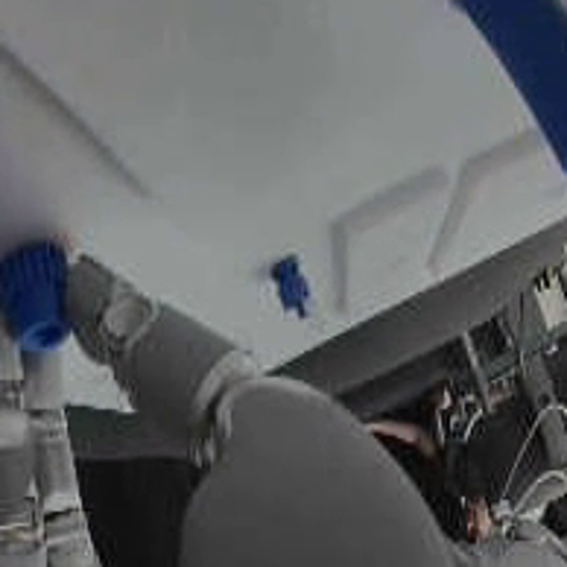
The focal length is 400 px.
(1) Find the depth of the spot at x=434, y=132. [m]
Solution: 0.146m.
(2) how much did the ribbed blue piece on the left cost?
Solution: can't tell from a photo
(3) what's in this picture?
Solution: it's a tilted close-up of a grey robot arm over a pale surface with a few blue objects, with cables and equipment in the background.
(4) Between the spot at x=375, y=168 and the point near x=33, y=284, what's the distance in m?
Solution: 0.121m
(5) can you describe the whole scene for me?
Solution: a grey robot arm reaches across a tilted view of a pale surface with some shallow angular outlines on it. there's a ribbed blue piece on the left, a smaller blue item lying near the middle, and part of a blue curved shape in the top right corner. the lower right background is dark and cluttered with cables and equipment.
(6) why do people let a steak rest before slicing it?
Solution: resting helps the meat hold on to more of its juices when you cut it.
